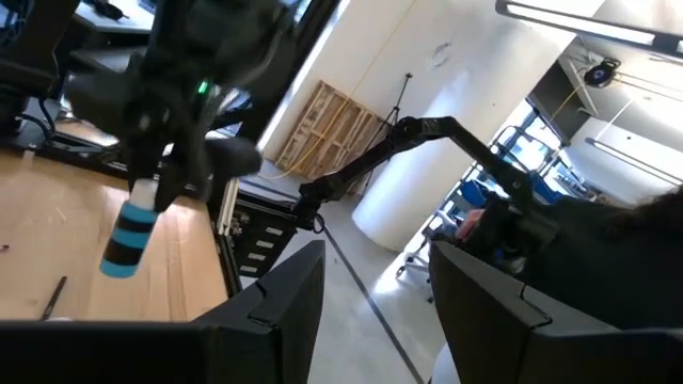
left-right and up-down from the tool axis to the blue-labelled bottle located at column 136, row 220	21.6 centimetres to the left, 8.2 centimetres down
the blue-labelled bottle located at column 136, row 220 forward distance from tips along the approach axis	21.2 centimetres
